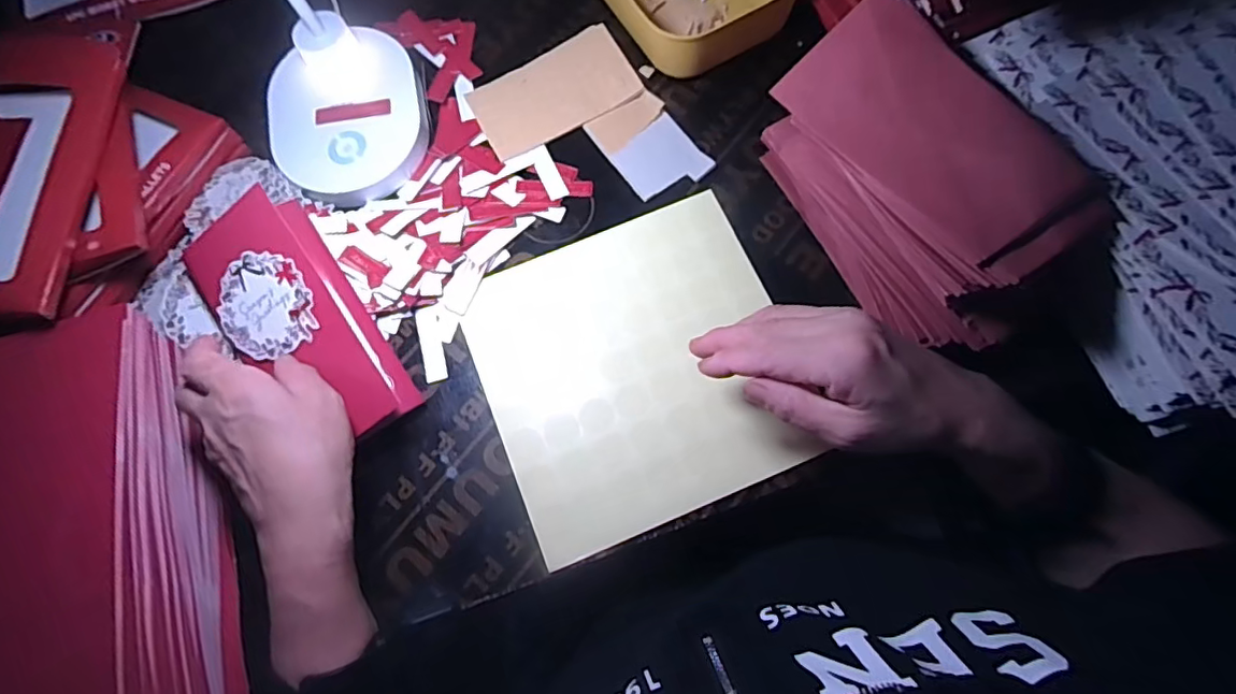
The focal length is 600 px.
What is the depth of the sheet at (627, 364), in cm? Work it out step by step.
Edge pixels: (490, 413), (771, 301)
Real size ≈ 21.6 cm
Apparent size = √((771 - 490)² + (413 - 301)²) = 302 px
Depth = focal length · real size / apparent size = 600 · 21.6 / 302 = 42.9 cm
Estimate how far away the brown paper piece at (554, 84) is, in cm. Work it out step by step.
Edge pixels: (484, 133), (625, 55)
Real size ≈ 13.2 cm
Apparent size = √((625 - 484)² + (133 - 55)²) = 161 px
Depth = focal length · real size / apparent size = 600 · 13.2 / 161 = 49.2 cm
